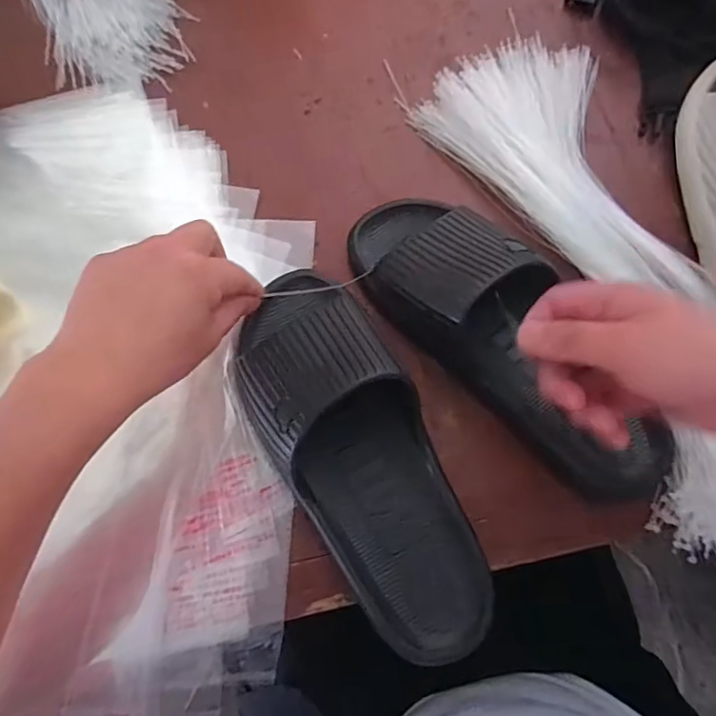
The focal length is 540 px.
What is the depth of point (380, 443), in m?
0.330
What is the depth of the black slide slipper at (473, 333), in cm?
36.8
